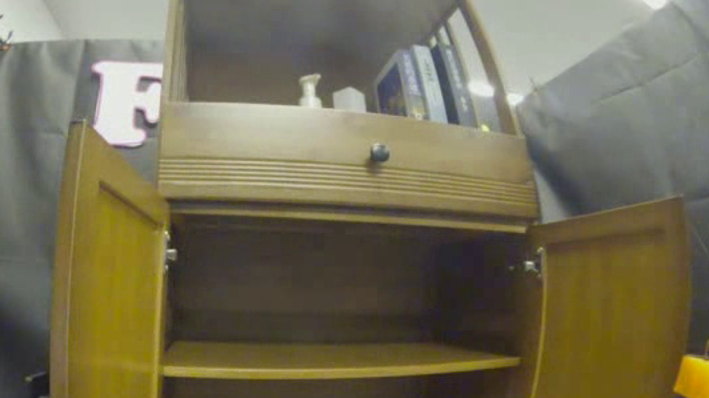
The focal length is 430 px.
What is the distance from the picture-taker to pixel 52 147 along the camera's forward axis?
3.299 feet

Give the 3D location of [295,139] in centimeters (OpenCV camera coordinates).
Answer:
(-8.0, -9.7, 60.2)

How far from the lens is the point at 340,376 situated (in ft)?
1.763

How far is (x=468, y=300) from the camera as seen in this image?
85.4cm

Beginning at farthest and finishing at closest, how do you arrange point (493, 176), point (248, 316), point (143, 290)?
point (248, 316) → point (493, 176) → point (143, 290)

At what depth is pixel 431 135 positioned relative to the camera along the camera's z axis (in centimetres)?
67.9

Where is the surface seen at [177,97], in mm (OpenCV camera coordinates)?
(-289, -208, 677)

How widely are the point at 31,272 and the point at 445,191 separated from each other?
0.996 m

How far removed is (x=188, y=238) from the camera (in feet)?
2.753

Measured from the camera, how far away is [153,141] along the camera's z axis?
3.745 ft

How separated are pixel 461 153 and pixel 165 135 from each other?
0.456 m

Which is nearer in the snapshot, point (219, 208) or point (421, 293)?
point (219, 208)

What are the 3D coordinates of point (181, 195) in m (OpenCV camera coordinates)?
(-0.222, -0.009, 0.521)

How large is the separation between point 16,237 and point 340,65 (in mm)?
1028

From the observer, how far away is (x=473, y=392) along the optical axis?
29.64 inches

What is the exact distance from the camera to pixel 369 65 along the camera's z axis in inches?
45.25

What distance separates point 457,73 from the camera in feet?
3.017

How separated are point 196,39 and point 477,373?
1.082 meters

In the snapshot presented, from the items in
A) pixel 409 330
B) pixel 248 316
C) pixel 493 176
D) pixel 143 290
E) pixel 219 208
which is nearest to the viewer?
pixel 143 290

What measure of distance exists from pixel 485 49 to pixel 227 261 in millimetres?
766

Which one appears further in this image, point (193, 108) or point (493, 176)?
point (493, 176)

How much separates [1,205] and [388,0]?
46.43 inches

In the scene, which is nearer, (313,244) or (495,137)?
(495,137)
